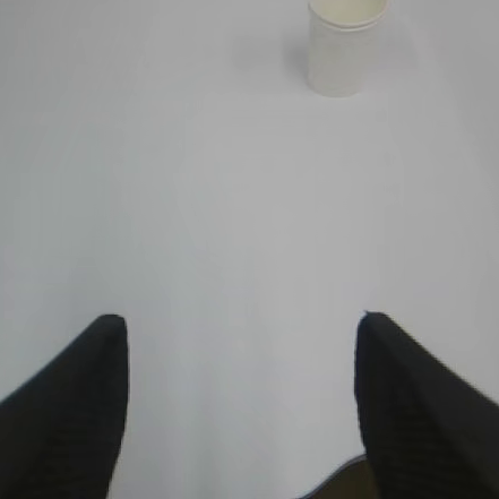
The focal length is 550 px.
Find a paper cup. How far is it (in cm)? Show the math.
Pixel: (349, 3)
Edges: (310, 35), (375, 36)
Apparent size = sqrt((375 - 310)^2 + (36 - 35)^2) = 65 px
Real size: about 5.5 cm
Depth = focal length * real size / apparent size = 550 * 5.5 / 65 = 46.5 cm
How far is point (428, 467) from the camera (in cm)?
8.1
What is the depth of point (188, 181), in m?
0.462
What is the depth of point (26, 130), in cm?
50.0
